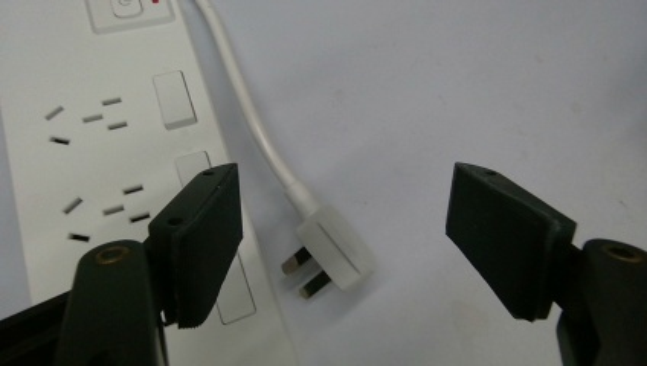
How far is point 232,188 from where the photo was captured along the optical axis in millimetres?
96

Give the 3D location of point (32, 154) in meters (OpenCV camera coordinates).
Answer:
(-0.123, -0.012, 0.139)

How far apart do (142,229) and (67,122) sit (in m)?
0.06

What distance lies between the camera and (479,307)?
6.91 inches

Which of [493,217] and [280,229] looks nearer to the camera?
[493,217]

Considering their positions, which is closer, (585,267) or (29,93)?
(585,267)

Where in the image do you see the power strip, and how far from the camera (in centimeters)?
[99,153], 14.4 centimeters

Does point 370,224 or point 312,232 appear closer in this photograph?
point 312,232

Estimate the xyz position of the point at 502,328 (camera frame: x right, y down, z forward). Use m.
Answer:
(0.095, 0.077, 0.174)

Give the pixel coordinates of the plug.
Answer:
[331, 255]

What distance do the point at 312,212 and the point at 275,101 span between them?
0.248 ft

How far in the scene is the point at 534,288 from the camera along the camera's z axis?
0.07 metres

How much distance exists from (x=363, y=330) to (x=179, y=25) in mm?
180

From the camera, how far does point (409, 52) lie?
21.7 centimetres

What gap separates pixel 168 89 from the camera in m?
0.16

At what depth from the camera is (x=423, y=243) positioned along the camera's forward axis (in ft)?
0.59

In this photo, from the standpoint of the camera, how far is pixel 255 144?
18.0 cm

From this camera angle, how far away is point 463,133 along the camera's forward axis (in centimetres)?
20.6

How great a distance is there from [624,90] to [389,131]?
0.631ft
